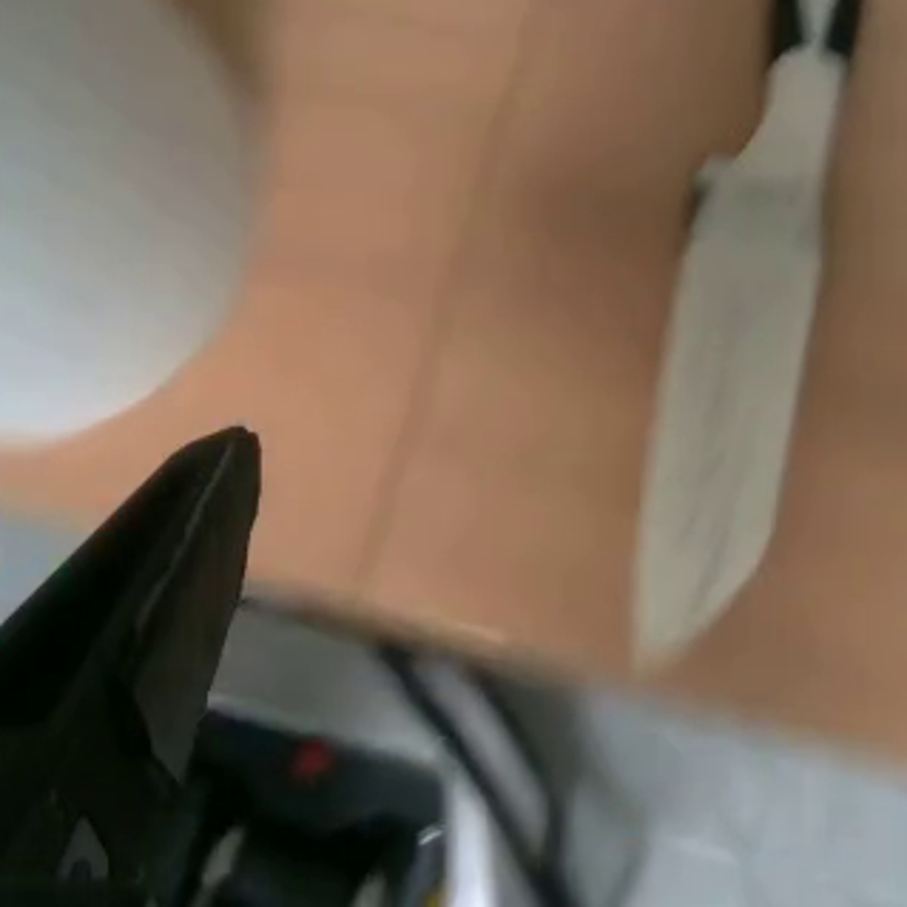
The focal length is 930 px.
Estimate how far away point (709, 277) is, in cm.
28.6
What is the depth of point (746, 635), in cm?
28.6
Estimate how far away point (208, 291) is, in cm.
30.1
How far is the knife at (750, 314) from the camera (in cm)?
30.1
